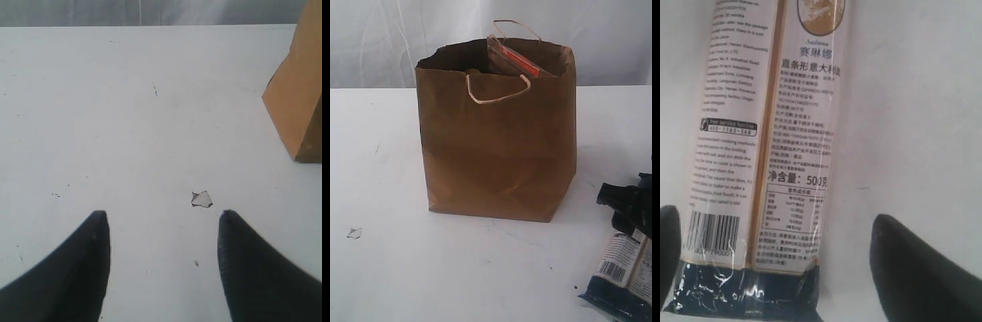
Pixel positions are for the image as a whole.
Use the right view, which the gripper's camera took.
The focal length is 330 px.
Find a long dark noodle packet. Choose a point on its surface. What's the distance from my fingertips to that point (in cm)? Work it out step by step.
Where the fingertips would meet: pixel (776, 234), depth ≈ 12.0 cm
Long dark noodle packet: pixel (767, 134), depth ≈ 19.8 cm
Forward = object depth - fingertip depth = 19.8 - 12.0 = 7.8 cm
Right of the fingertips ≈ -0.6 cm
Down from the fingertips ≈ -3.9 cm
Straight-line distance = √(forward² + right² + down²) = √(7.8² + (-0.6)² + (-3.9)²) = 8.7 cm
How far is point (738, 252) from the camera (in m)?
0.189
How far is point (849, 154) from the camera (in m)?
0.228
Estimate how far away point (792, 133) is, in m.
0.198
